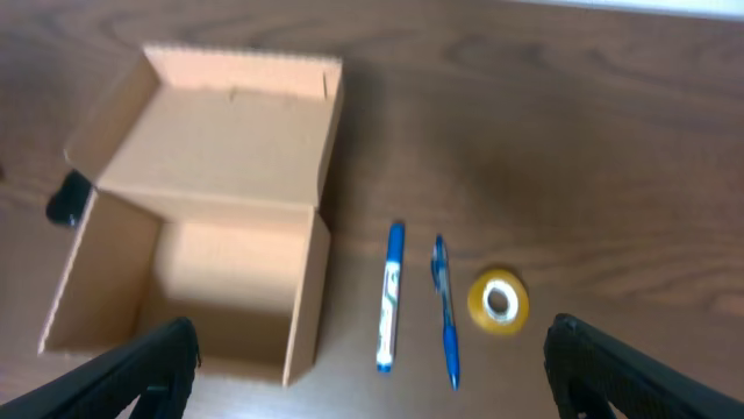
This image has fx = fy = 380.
Seen from the wrist camera, is moving the box at x=200, y=147 toward the yellow tape roll at x=496, y=281 a move to the right or to the left?
right
Robot gripper fingers open to 8 cm: is the yellow tape roll at x=496, y=281 narrow enough to fit between them?
yep
Is the blue marker at x=391, y=283 on the right-hand or left-hand side of the box at x=200, y=147 in this picture?
right
In image coordinates, is the blue pen at x=440, y=271 located right or left of the box at x=200, y=147?
right
